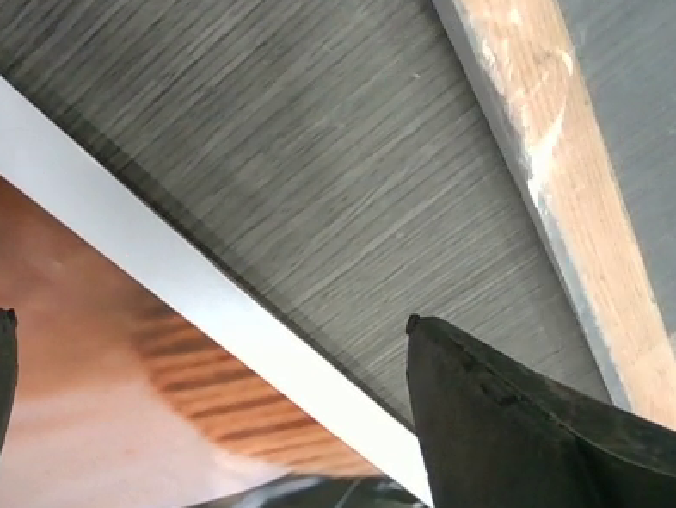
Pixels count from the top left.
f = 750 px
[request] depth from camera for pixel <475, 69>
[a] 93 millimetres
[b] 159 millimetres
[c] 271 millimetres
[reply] b
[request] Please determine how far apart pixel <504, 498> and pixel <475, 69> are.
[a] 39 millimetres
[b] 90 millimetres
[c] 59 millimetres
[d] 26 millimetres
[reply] b
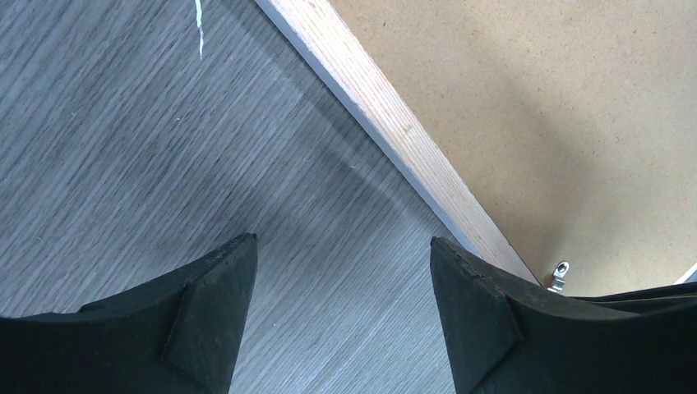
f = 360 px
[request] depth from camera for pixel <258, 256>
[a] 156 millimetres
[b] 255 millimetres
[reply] a
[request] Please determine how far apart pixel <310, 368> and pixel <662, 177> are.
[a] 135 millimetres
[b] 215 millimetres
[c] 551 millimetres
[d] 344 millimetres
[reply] b
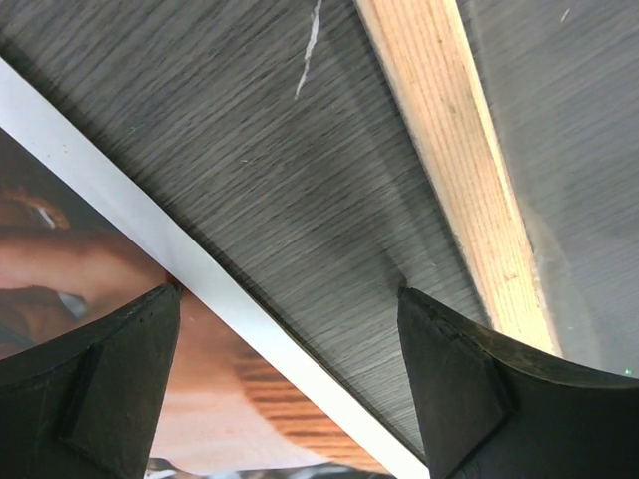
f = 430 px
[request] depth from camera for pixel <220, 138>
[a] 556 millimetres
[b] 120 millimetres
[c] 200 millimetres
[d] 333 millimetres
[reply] b
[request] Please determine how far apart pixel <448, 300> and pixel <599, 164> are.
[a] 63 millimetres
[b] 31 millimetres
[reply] a
